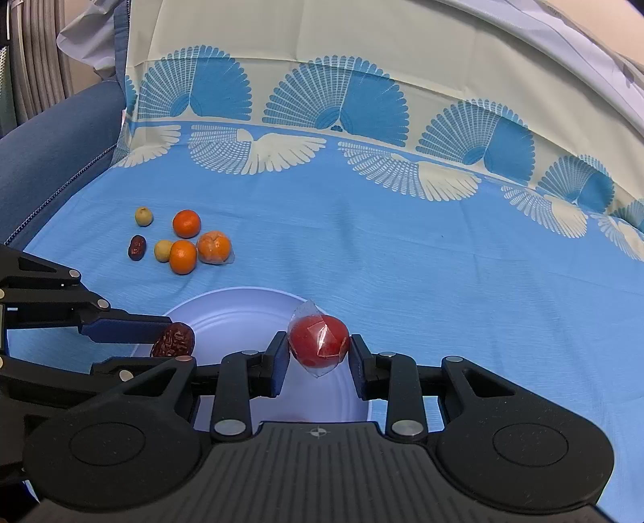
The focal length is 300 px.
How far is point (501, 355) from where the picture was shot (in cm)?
26.3

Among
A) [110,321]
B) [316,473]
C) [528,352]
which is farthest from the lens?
[528,352]

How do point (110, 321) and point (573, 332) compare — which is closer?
point (110, 321)

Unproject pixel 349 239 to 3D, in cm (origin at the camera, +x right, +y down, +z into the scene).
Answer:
(3.7, -3.8, 36.7)

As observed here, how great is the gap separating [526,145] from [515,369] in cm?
49.5

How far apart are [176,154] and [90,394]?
53.9 centimetres

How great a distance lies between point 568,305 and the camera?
31.1 centimetres

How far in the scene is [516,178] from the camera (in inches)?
21.01

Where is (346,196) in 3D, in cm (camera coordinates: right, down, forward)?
(4.0, -10.7, 43.0)

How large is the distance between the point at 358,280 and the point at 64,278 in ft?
0.888

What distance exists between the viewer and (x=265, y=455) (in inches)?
1.85

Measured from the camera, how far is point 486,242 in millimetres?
386

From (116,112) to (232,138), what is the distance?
0.907 ft

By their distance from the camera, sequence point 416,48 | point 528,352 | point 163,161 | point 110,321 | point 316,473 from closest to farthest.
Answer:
point 316,473 → point 110,321 → point 528,352 → point 416,48 → point 163,161

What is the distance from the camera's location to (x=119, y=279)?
0.981 ft

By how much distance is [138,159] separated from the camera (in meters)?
0.506

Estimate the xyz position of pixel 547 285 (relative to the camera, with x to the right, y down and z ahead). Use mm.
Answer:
(322, 21, 336)

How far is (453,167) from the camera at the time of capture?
20.73 inches

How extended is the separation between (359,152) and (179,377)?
51.9cm

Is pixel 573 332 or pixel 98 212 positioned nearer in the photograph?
pixel 573 332

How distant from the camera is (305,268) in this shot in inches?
13.03

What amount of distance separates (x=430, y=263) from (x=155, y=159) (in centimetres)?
52.3

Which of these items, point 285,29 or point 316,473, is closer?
point 316,473
